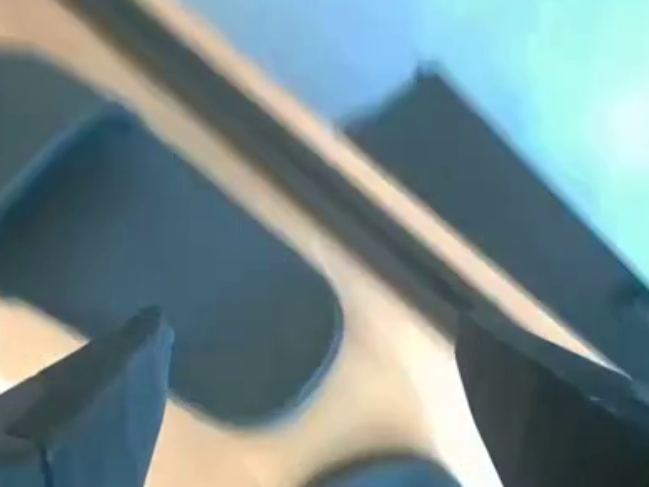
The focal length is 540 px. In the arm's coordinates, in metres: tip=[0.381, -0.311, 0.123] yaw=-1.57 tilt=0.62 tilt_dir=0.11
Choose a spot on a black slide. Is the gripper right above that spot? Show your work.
Black slide: at (57, 205)
Going straight down, the gripper lands at: (316, 367)
Gap right in the picture ≈ -0.106 m
Gap up in the picture ≈ 0.065 m
Picture right, in the arm's axes = (cos(yaw), sin(yaw)) = (cos(-1.57), sin(-1.57)) = (0.001, -1.000)
Picture up, in the arm's axes = (-sin(yaw), cos(yaw)) = (1.000, 0.001)
Move = gap right × picture right + gap up × picture up = -0.106 × (0.001, -1.000) + 0.065 × (1.000, 0.001) = (0.065, 0.106) m
Target = tip + move = (0.381, -0.311) + (0.065, 0.106) = (0.446, -0.205) m
Distance to move = √(0.065² + 0.106²) = 0.124 m
Lined up (within 0.02 m)? 0.124 ≥ 0.02, so no
